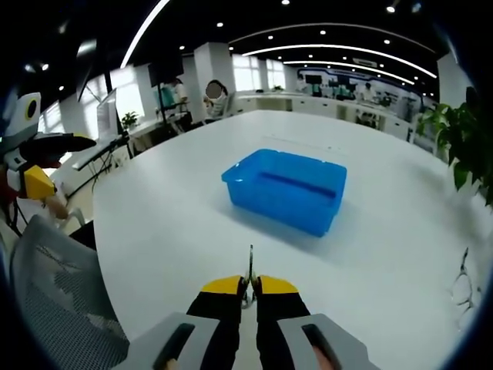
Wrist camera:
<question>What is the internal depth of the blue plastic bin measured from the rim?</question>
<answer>4.7 cm.</answer>
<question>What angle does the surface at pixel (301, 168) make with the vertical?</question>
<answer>9°.</answer>
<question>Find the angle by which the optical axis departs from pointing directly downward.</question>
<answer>56°.</answer>
